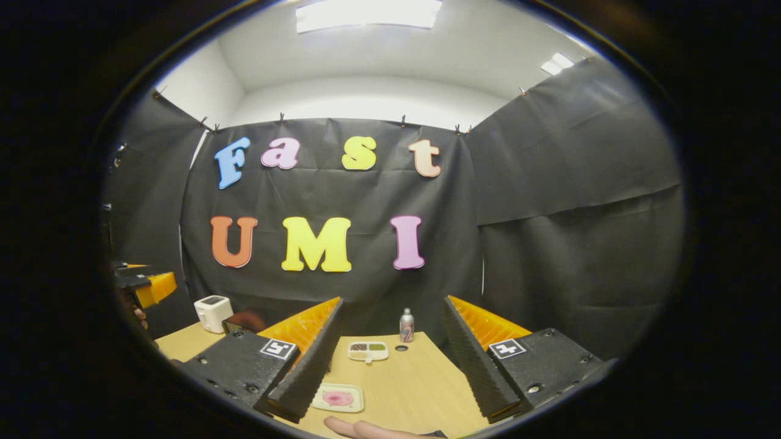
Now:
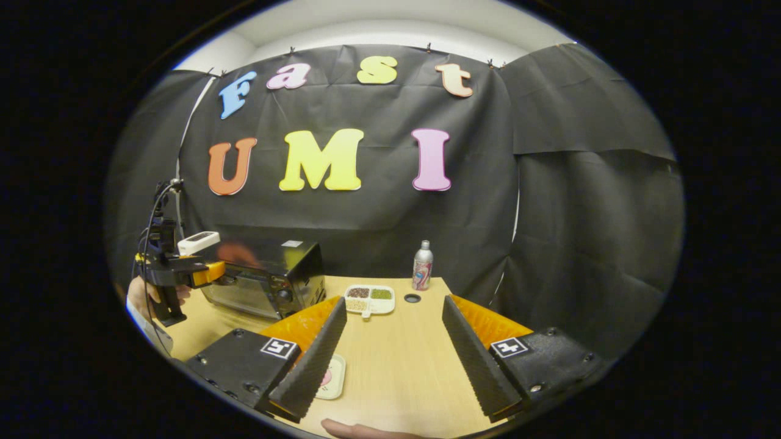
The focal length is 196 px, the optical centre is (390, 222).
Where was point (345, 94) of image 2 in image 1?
[332, 180]
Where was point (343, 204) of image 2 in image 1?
[338, 282]
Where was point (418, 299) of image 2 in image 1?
[406, 348]
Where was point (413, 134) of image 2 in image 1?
[392, 222]
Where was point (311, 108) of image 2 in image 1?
[304, 194]
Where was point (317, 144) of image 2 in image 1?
[312, 231]
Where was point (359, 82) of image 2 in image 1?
[343, 167]
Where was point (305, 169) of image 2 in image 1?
[303, 253]
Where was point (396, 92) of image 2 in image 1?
[376, 179]
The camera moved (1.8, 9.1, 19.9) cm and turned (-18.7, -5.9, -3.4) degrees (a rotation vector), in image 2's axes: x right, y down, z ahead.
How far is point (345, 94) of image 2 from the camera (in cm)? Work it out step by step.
Same point in image 1: (332, 180)
Lens distortion: too large to triangulate
Estimated depth ≈ 68.4 cm
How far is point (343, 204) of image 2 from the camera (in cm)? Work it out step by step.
Same point in image 1: (338, 282)
Lens distortion: too large to triangulate
Estimated depth ≈ 75.1 cm
